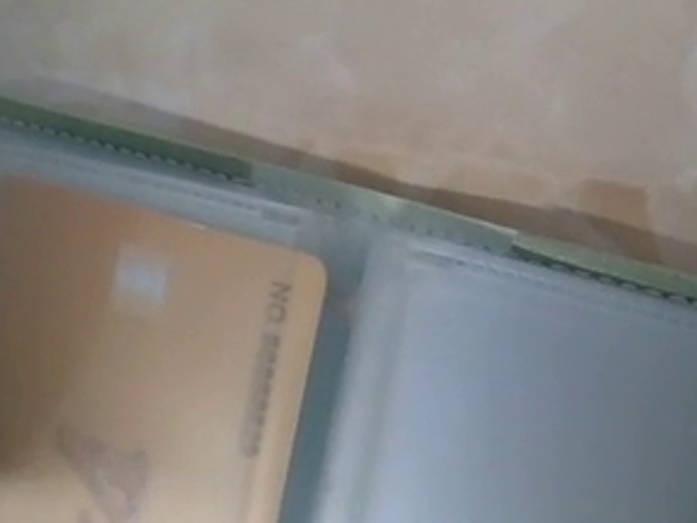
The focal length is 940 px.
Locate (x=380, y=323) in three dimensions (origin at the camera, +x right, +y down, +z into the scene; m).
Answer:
(0.005, 0.008, 0.127)

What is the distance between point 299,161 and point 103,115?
0.036 m

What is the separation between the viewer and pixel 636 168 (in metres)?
0.118

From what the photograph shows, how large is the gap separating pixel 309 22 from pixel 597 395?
67mm

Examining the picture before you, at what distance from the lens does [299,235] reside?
134mm

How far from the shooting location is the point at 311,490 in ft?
0.431

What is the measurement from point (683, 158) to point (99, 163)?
0.084 m

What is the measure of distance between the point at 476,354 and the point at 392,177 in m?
0.029

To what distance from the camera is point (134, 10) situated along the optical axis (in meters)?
0.156

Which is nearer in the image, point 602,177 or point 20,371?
point 602,177

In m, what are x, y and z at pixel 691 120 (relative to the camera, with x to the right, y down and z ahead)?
(0.043, -0.018, 0.115)

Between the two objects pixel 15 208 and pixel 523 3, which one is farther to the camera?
pixel 15 208

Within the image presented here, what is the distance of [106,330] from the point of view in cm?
14.3

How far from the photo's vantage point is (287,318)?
0.133 metres

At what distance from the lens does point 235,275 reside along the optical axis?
0.135m

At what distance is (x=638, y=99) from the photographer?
4.66 inches

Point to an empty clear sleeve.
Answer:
(559, 502)
